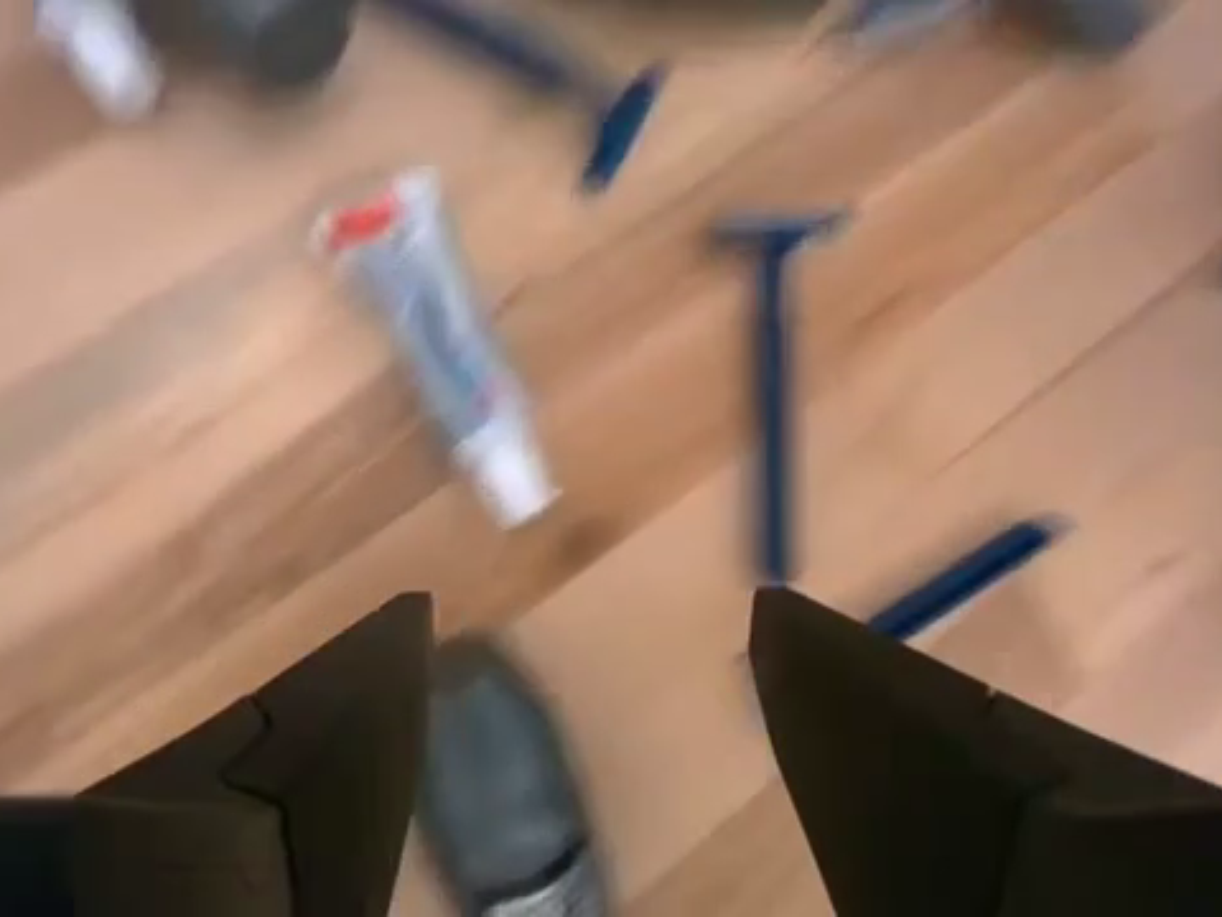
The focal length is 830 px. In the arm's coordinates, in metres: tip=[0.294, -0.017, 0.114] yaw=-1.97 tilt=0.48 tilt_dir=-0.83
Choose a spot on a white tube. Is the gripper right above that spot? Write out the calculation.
White tube: at (434, 332)
Where the gripper would land: (467, 571)
Error right in the picture ~ -0.011 m
Error up in the picture ~ 0.065 m
Picture right, in the arm's axes = (cos(yaw), sin(yaw)) = (cos(-1.97), sin(-1.97)) = (-0.389, -0.921)
Picture up, in the arm's axes = (-sin(yaw), cos(yaw)) = (0.921, -0.389)
Move = error right * picture right + error up * picture up = -0.011 * (-0.389, -0.921) + 0.065 * (0.921, -0.389) = (0.064, -0.015) m
New position = tip + move = (0.294, -0.017) + (0.064, -0.015) = (0.358, -0.032) m
Distance to move = sqrt(0.064**2 + (-0.015)**2) = 0.066 m
Lined up (within 0.02 m)? 0.066 >= 0.02, so no
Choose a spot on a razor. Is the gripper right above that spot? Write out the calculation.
Razor: at (767, 383)
Where the gripper would land: (467, 571)
Error right in the picture ~ 0.092 m
Error up in the picture ~ 0.056 m
Picture right, in the arm's axes = (cos(yaw), sin(yaw)) = (cos(-1.97), sin(-1.97)) = (-0.389, -0.921)
Picture up, in the arm's axes = (-sin(yaw), cos(yaw)) = (0.921, -0.389)
Move = error right * picture right + error up * picture up = 0.092 * (-0.389, -0.921) + 0.056 * (0.921, -0.389) = (0.016, -0.107) m
New position = tip + move = (0.294, -0.017) + (0.016, -0.107) = (0.310, -0.124) m
Distance to move = sqrt(0.016**2 + (-0.107)**2) = 0.108 m
Lined up (within 0.02 m)? 0.108 >= 0.02, so no
